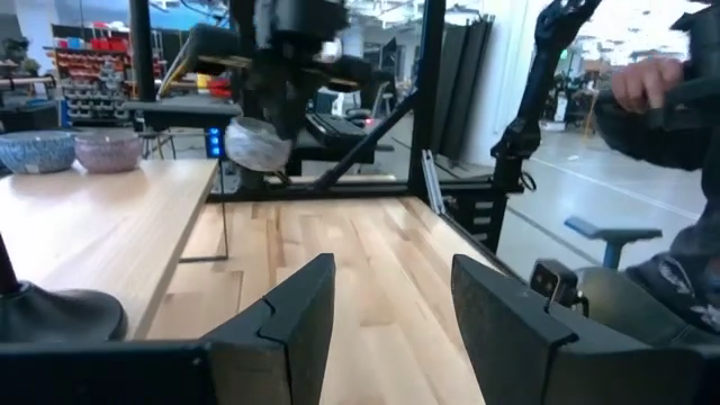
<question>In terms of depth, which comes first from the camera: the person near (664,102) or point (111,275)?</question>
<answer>The closer one is point (111,275).</answer>
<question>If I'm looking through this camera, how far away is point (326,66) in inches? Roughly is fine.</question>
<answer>I'd say 15 inches.</answer>
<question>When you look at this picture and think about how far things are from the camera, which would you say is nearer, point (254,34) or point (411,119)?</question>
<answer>Should be point (254,34).</answer>
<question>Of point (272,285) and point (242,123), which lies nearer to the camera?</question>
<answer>Point (242,123) is nearer the lens.</answer>
